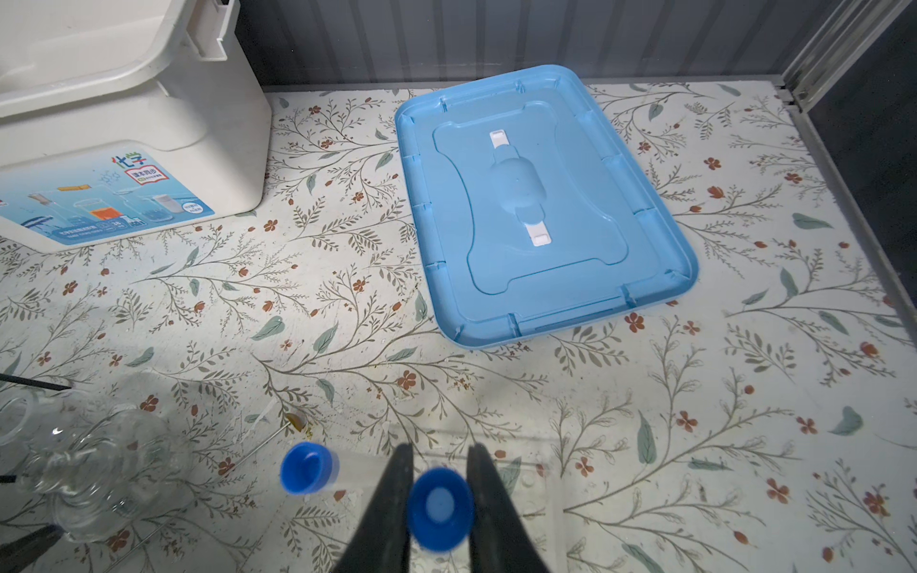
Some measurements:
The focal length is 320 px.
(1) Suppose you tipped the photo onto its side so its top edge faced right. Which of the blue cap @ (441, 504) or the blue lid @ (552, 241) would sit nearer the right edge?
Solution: The blue lid
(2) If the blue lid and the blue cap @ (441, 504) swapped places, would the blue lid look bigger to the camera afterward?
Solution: Yes
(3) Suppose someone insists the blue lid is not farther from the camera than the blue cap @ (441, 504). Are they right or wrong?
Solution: Wrong
